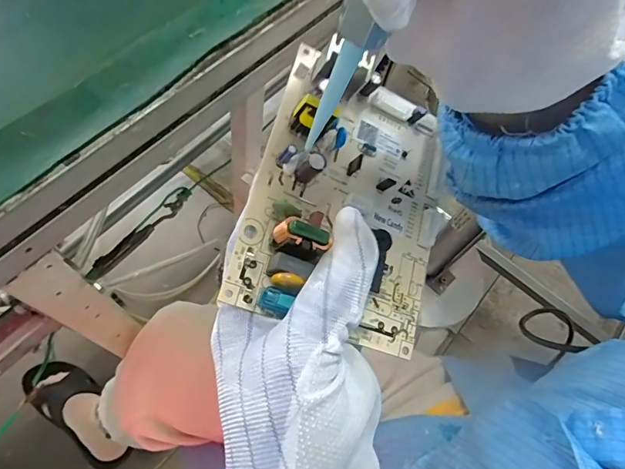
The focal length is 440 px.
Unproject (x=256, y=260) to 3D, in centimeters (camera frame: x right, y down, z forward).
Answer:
(-2.5, 1.2, 19.7)

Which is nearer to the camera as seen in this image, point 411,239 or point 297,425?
point 297,425

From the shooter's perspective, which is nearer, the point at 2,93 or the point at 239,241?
the point at 239,241

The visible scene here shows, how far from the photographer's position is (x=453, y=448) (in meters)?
0.23

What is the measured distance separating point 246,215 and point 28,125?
0.596 ft

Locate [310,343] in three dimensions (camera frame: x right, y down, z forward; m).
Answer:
(0.000, 0.041, 0.165)

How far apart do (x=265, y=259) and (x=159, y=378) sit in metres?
0.34

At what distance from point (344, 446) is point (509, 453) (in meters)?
0.09

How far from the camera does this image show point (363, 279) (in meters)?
0.18

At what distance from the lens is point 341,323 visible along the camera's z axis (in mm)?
170

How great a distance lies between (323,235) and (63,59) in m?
0.25

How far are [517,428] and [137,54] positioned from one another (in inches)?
13.10

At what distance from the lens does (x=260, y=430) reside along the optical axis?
16.0 cm

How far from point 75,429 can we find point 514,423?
74.7 cm

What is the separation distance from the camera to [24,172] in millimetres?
275

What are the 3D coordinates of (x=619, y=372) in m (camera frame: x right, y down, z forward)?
(0.151, 0.068, 0.211)

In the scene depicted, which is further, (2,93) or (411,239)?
(2,93)

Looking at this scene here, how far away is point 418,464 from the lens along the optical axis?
10.54 inches

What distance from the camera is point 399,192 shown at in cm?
23.7

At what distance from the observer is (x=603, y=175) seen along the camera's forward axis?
0.605ft

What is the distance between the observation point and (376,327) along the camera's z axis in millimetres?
214

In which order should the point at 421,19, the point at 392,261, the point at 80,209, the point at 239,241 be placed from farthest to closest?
the point at 80,209 → the point at 392,261 → the point at 239,241 → the point at 421,19

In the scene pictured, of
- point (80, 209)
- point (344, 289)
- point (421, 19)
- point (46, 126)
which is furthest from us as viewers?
point (80, 209)
